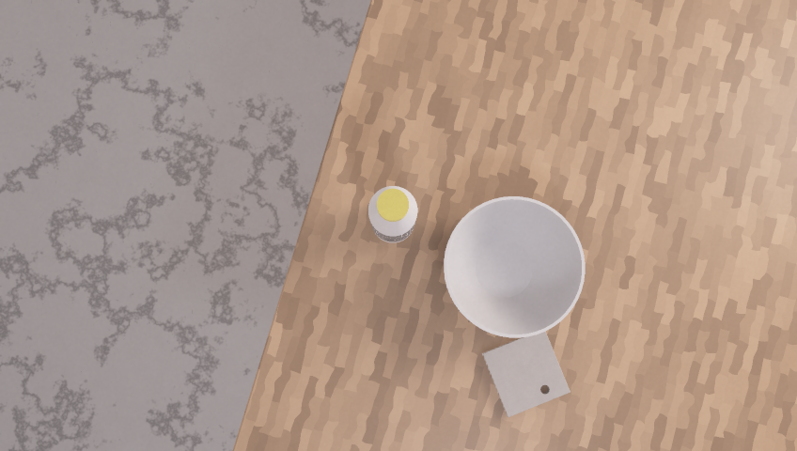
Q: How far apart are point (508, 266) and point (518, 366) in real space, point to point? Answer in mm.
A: roughly 112 mm
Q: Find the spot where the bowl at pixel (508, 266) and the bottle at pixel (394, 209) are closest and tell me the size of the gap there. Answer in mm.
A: roughly 39 mm
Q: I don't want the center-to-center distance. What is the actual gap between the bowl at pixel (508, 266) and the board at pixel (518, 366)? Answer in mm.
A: roughly 26 mm
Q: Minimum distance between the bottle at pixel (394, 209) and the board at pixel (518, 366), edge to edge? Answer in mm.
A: roughly 154 mm
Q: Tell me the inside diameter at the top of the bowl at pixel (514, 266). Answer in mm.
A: roughly 140 mm
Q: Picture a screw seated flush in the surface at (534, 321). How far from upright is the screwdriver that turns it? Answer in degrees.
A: roughly 67 deg
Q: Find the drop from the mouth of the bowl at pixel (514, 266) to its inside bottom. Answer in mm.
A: roughly 69 mm
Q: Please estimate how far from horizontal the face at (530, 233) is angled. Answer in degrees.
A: roughly 47 deg
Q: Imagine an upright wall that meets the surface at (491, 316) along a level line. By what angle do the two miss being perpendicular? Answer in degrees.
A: roughly 55 deg
